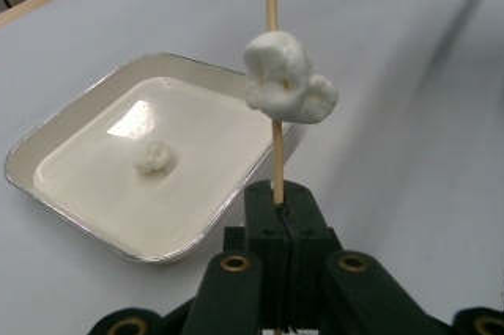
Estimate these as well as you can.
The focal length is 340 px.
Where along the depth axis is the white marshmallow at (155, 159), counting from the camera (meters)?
Approximately 0.21 m
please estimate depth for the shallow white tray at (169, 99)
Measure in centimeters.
Approximately 26 cm
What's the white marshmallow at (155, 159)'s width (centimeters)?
Approximately 2 cm
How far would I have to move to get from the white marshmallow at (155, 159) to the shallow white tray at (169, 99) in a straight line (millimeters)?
Approximately 75 mm
